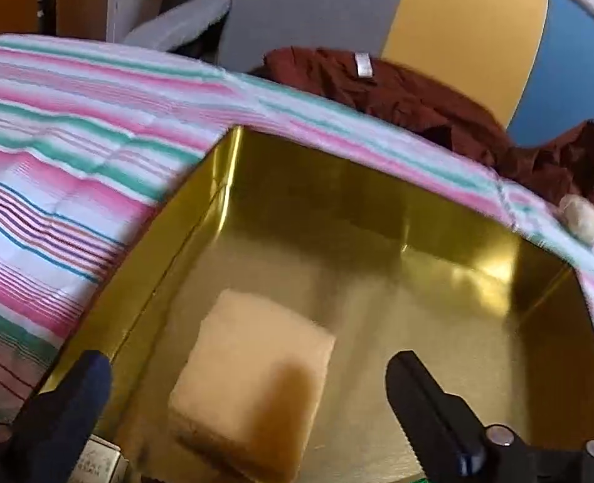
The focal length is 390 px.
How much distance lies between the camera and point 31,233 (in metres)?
0.195

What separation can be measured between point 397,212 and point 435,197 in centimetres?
2.8

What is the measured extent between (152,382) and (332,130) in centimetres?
28.8

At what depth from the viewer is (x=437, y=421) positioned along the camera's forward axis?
0.077 m

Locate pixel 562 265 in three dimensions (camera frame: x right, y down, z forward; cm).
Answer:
(20.4, 1.7, 24.2)

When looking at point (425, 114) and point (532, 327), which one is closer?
point (532, 327)

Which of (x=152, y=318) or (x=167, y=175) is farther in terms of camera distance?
(x=167, y=175)

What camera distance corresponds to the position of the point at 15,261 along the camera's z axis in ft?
0.587

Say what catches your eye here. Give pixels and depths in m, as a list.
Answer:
- gold tin (376, 209): 0.259 m
- pale yellow sponge block (256, 373): 0.142 m

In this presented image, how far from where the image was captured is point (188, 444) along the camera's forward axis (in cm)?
14.3

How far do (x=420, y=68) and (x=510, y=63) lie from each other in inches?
9.62

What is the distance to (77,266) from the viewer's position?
0.192 metres

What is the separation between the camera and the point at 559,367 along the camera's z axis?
0.215m

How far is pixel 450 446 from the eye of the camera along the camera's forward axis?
7.0cm

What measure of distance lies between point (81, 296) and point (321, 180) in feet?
0.539

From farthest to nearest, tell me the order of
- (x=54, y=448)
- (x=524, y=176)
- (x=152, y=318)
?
(x=524, y=176) → (x=152, y=318) → (x=54, y=448)

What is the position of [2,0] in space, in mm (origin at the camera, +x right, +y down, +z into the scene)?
(-645, -564, 552)

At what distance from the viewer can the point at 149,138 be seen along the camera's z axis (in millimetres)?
286
